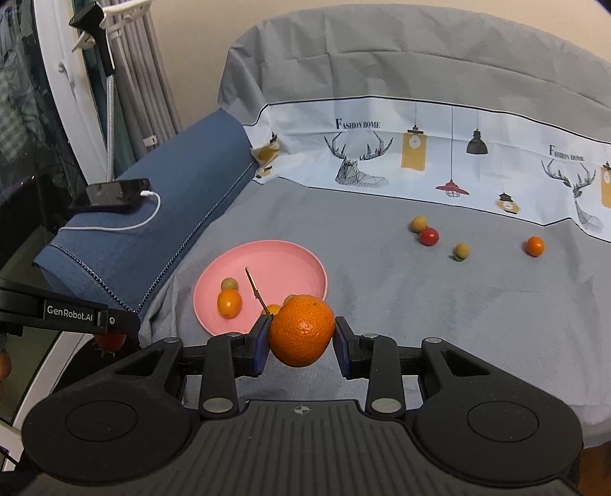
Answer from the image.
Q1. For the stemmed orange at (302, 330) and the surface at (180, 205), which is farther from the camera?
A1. surface at (180, 205)

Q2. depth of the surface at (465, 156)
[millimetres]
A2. 601

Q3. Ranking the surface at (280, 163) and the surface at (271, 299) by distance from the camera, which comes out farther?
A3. surface at (280, 163)

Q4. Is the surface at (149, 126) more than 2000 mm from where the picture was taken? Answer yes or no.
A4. no

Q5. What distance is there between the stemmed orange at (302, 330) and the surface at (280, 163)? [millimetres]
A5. 675

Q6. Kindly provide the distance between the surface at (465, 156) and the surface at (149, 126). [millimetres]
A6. 1050

